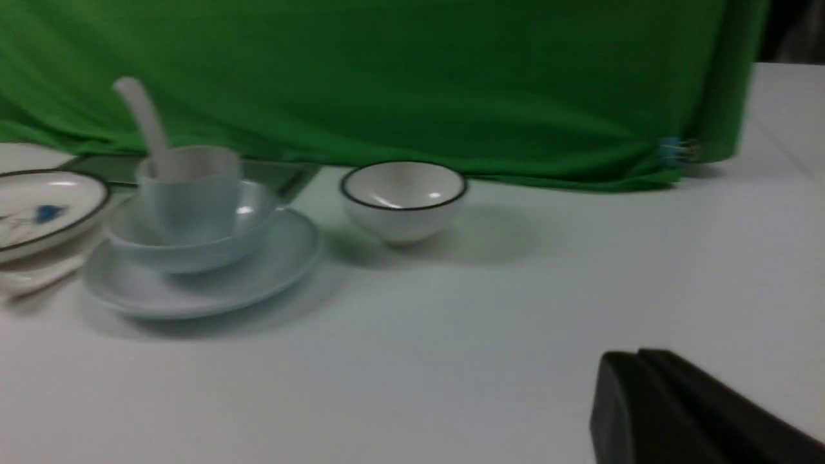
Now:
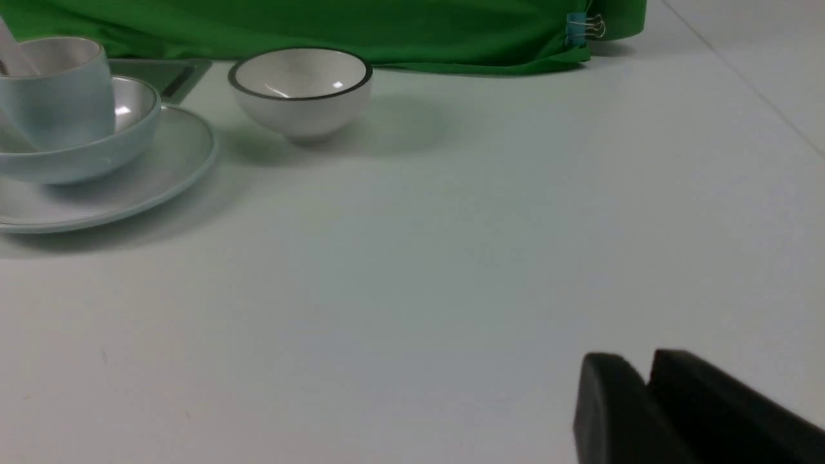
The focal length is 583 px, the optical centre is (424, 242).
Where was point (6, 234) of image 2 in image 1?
[128, 318]
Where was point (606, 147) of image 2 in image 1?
[698, 272]
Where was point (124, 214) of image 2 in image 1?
[235, 306]
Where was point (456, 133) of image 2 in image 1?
[544, 246]
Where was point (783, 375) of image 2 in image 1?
out of view
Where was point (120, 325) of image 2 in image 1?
[221, 413]
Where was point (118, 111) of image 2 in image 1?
[240, 211]
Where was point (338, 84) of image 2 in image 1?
[434, 194]
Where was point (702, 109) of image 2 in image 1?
[802, 238]
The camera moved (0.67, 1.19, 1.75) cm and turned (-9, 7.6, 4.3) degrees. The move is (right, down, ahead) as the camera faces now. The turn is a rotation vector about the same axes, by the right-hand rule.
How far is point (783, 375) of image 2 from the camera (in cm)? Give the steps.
Match in image 1: out of view, so can't triangulate
Estimated depth ≈ 29.9 cm
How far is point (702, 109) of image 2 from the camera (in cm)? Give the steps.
Match in image 1: (802, 238)
Lens distortion: small
With the camera's turn undone = (802, 238) rotated by (9, -7.6, -4.3) degrees = (701, 125)
Shift in y = 125 − 109 = 16 px
Pixels from centre = 125 − 242 = -117 px
Depth = (focal length × move down − pixels from centre × move ahead) / shift = (583 × 1.19 − (-117) × 1.75) / 16 = (693.77 − (-204.75)) / 16 = 898.52 / 16 = 56.2 cm
